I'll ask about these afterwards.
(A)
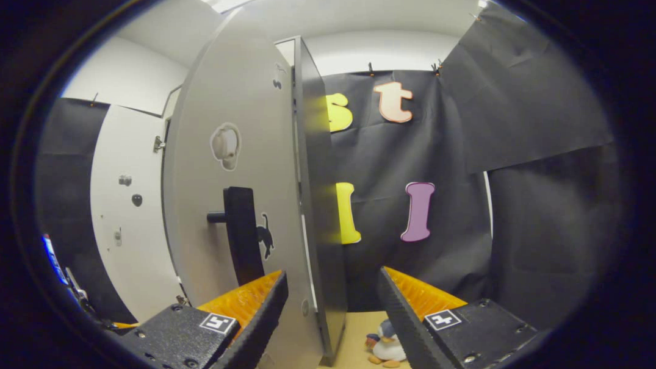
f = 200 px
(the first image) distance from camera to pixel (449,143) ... 839 mm
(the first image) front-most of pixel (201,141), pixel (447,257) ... Pixel (201,141)
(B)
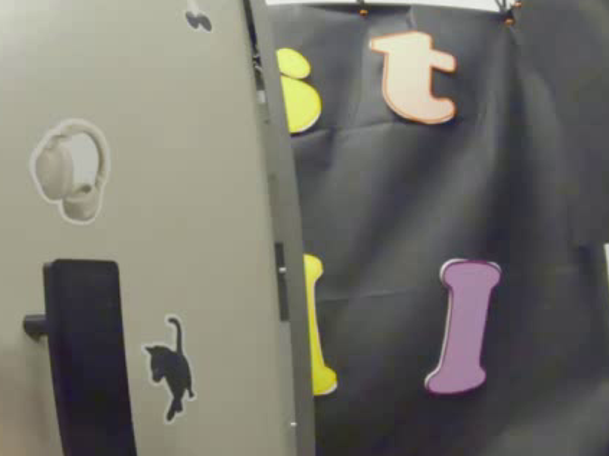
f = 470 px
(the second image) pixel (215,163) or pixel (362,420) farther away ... Pixel (362,420)
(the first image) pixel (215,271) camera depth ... 126 mm
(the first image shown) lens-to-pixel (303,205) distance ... 340 mm
